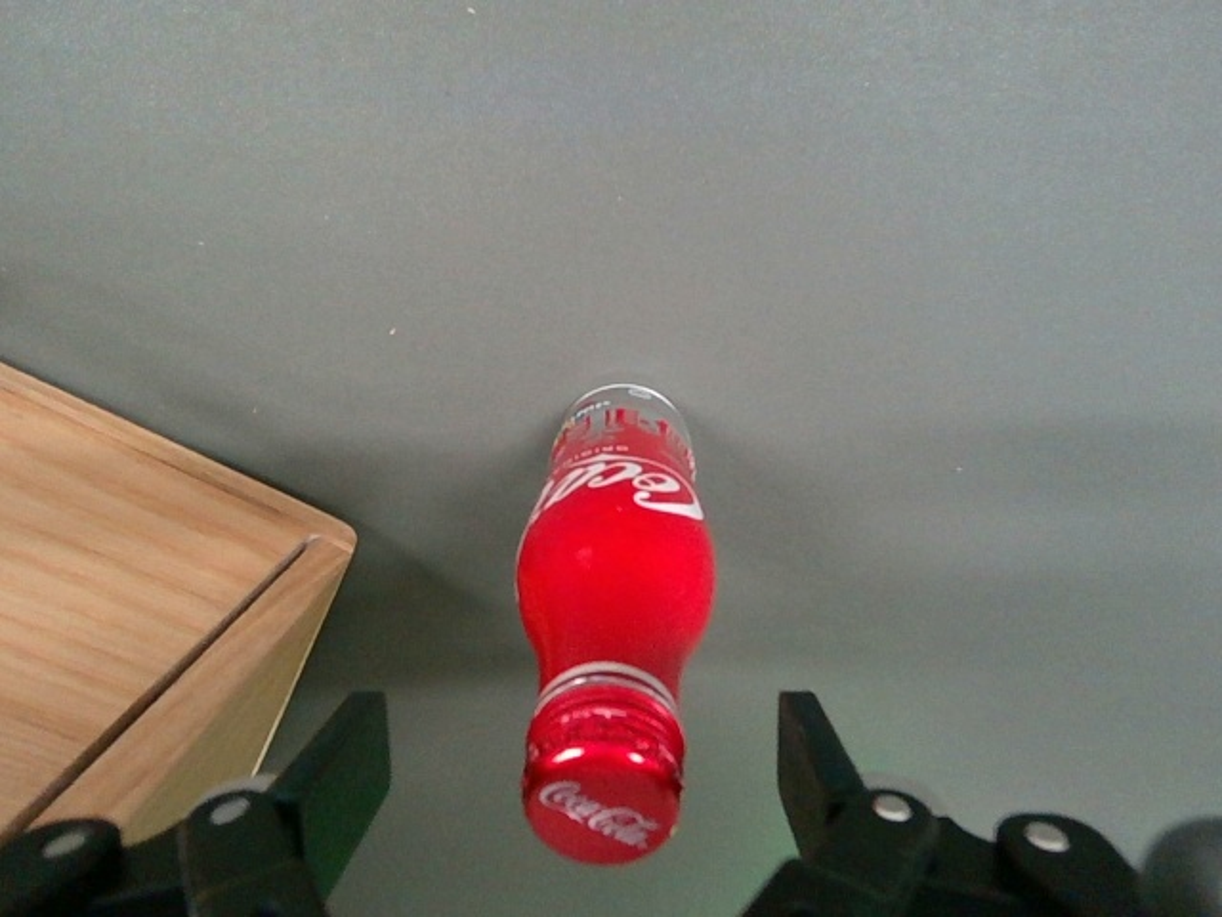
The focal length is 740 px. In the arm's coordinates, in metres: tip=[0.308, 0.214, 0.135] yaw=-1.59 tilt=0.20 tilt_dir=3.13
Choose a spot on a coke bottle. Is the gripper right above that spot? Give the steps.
Coke bottle: at (615, 575)
Going straight down, the gripper lands at: (573, 712)
Error right in the picture ≈ 0.010 m
Error up in the picture ≈ 0.023 m
Picture right, in the arm's axes = (cos(yaw), sin(yaw)) = (cos(-1.59), sin(-1.59)) = (-0.019, -1.000)
Picture up, in the arm's axes = (-sin(yaw), cos(yaw)) = (1.000, -0.019)
Move = error right · picture right + error up · picture up = 0.010 · (-0.019, -1.000) + 0.023 · (1.000, -0.019) = (0.023, -0.010) m
Goal = tip + move = (0.308, 0.214) + (0.023, -0.010) = (0.331, 0.204) m
Length of the move = √(0.023² + (-0.010)²) = 0.025 m
Lined up (within 0.02 m)? 0.025 ≥ 0.02, so no
